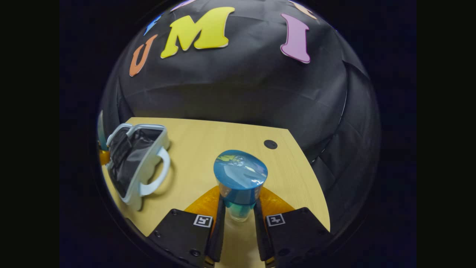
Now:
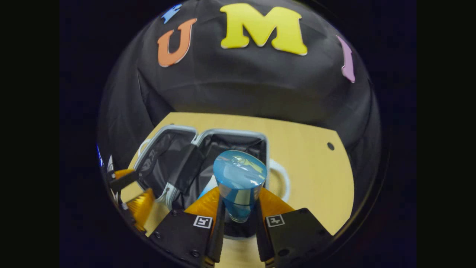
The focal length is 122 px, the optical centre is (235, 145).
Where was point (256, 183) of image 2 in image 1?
on the gripper
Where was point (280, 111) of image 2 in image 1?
[204, 110]
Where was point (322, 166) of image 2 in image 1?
hidden
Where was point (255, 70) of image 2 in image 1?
[178, 71]
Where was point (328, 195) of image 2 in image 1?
hidden
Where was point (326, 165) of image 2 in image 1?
hidden
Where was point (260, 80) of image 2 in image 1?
[182, 80]
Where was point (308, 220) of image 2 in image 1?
on the gripper
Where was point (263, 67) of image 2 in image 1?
[185, 67]
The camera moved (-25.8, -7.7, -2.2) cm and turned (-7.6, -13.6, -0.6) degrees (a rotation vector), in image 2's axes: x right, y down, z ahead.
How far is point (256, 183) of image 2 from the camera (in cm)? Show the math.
Same point in image 1: it moves with the camera, so can't triangulate
Depth by eye ≈ 7.9 cm
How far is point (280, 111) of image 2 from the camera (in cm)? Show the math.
Same point in image 1: (204, 110)
Lens distortion: too large to triangulate
Depth by eye ≈ 59.9 cm
